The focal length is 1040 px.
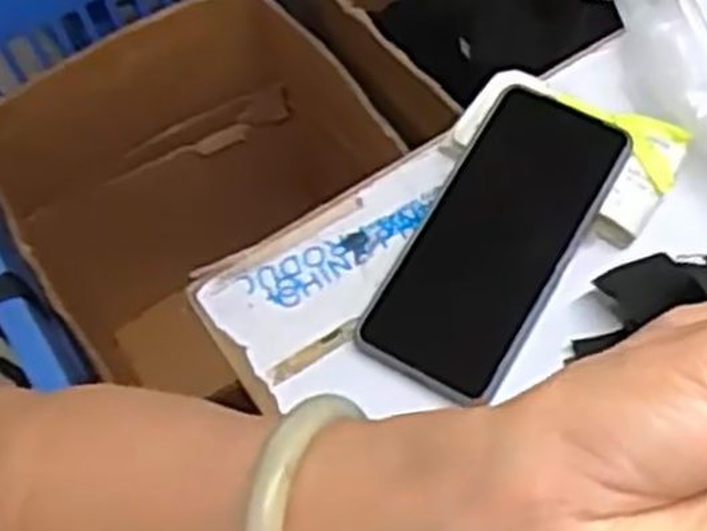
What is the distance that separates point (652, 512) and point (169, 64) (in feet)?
3.12

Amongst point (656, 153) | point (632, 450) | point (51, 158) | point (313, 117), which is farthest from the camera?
point (313, 117)

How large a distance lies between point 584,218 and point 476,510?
12.43 inches

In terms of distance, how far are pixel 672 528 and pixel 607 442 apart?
0.090 feet

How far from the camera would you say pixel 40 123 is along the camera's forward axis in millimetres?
1089

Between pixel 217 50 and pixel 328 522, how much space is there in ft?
3.01

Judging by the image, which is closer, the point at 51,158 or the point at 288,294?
the point at 288,294

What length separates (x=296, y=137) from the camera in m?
1.29

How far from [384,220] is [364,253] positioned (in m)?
0.02

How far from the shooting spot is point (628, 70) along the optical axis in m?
0.61

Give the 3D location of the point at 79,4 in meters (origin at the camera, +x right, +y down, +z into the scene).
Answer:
(-0.278, -0.269, 1.113)

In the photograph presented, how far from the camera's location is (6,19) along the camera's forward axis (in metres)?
1.09

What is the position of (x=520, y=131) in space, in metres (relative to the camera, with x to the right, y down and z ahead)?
(0.090, -0.072, 0.550)

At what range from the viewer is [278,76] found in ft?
3.95

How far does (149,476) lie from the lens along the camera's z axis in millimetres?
307

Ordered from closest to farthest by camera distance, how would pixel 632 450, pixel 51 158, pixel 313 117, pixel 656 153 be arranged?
pixel 632 450
pixel 656 153
pixel 51 158
pixel 313 117

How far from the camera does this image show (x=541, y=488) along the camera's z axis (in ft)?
0.74

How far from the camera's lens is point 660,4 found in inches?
23.49

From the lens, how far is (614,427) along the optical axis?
0.22 m

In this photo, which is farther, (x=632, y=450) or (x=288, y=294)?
(x=288, y=294)

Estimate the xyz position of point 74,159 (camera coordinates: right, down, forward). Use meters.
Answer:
(-0.288, -0.111, 1.136)

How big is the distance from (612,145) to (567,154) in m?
0.02
